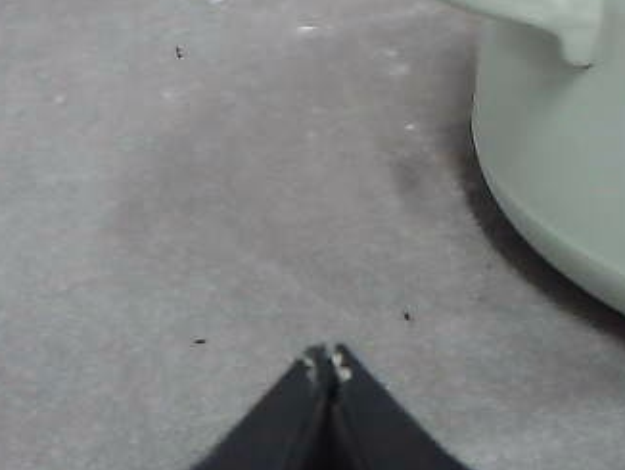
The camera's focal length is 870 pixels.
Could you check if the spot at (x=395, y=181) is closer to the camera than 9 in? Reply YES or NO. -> NO
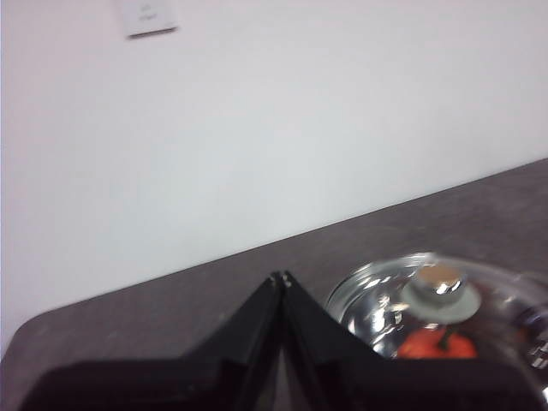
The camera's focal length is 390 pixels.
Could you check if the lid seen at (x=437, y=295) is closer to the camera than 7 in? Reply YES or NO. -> NO
